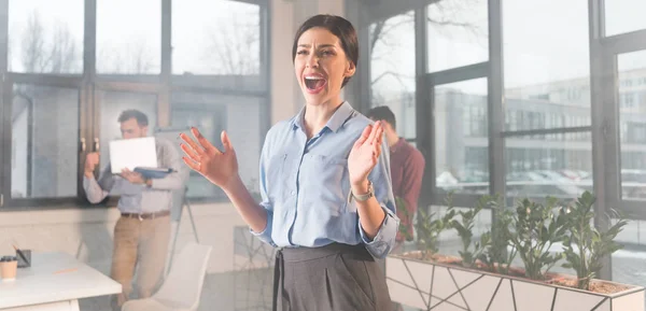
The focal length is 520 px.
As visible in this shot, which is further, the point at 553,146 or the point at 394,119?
the point at 394,119

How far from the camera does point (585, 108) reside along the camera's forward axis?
2178 millimetres

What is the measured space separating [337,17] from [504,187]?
4.78 feet

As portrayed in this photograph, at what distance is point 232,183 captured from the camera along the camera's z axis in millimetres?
1249

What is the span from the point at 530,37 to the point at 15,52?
2282 millimetres

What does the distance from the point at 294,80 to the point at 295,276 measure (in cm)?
179

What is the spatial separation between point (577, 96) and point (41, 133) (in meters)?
2.35

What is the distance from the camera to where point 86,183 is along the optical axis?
8.00ft

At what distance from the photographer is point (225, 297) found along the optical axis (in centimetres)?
285

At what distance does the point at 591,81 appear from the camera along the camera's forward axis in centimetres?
216

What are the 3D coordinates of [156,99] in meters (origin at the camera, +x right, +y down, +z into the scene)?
(-0.84, -0.28, 2.62)

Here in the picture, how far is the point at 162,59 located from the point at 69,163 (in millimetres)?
676

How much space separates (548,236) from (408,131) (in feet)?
2.98

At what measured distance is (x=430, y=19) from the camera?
2771 mm

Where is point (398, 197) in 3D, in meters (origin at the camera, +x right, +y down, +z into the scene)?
(0.40, 0.22, 2.77)

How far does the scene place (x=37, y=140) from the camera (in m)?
2.34

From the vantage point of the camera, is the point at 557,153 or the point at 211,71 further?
the point at 211,71

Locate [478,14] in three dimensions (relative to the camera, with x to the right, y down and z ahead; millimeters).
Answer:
(761, -690, 2549)

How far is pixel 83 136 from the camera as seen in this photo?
2.43 metres

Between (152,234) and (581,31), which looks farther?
(152,234)

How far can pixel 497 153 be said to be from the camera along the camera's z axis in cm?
248
